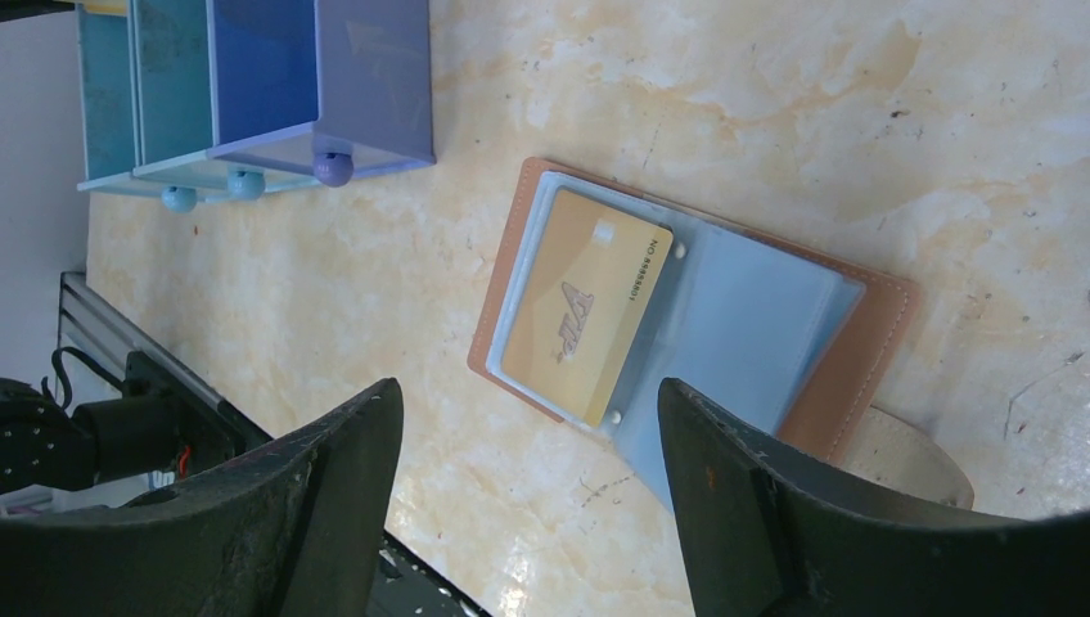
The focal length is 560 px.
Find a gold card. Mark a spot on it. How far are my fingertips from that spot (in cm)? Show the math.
Where the fingertips would meet: pixel (530, 389), depth ≈ 14.9 cm
Gold card: pixel (603, 250), depth ≈ 22.1 cm
Ahead = object depth - fingertip depth = 22.1 - 14.9 = 7.2 cm
Right of the fingertips ≈ 2.7 cm
Down from the fingertips ≈ -4.5 cm
Total distance = √(ahead² + right² + down²) = √(7.2² + 2.7² + (-4.5)²) = 8.9 cm
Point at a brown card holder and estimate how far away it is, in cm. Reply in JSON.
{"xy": [819, 424], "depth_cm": 19.0}
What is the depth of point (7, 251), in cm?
57.5
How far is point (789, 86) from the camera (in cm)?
19.0
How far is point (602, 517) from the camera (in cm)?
24.2
